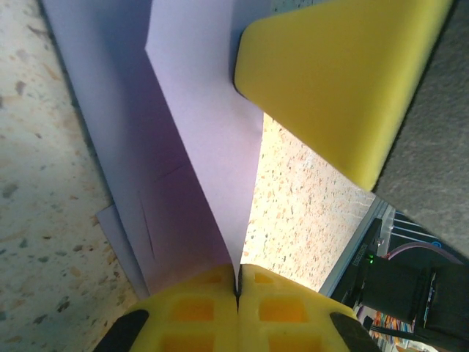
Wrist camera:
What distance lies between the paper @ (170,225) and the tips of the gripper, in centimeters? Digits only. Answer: 3.1
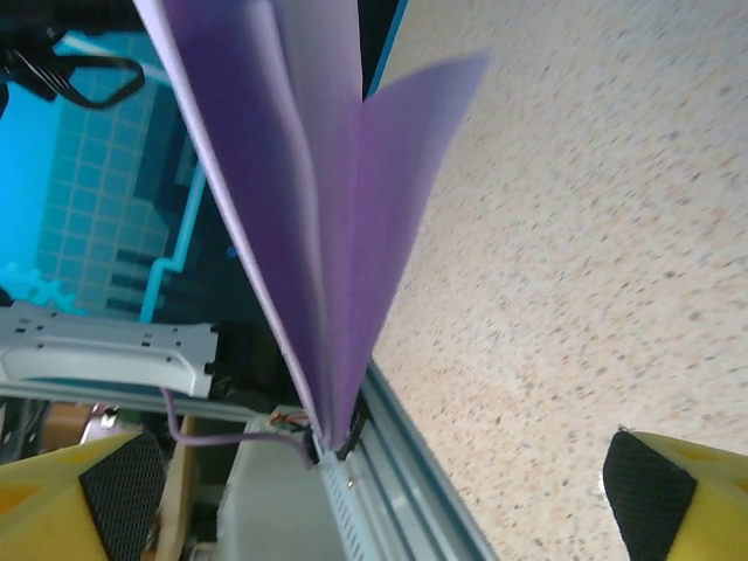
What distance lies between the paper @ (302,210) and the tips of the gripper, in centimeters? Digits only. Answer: 5.4
